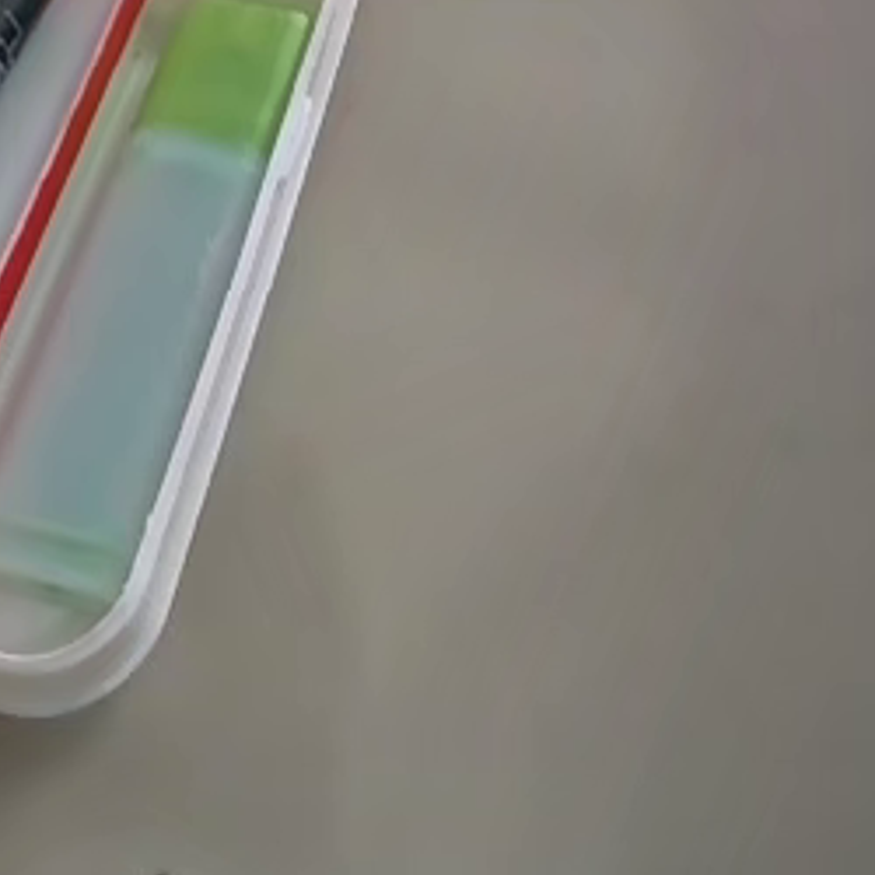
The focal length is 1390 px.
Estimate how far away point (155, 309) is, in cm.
22.8
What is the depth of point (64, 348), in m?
0.23
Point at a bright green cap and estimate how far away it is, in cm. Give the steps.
Position in the image: (222, 85)
Opposite edges: (165, 50), (288, 91)
Size in the image = sqrt((288 - 165)^2 + (91 - 50)^2) = 130 px
True size: about 2.5 cm
Depth = focal length * true size / size in the image = 1390 * 2.5 / 130 = 26.7 cm
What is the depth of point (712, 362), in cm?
23.0
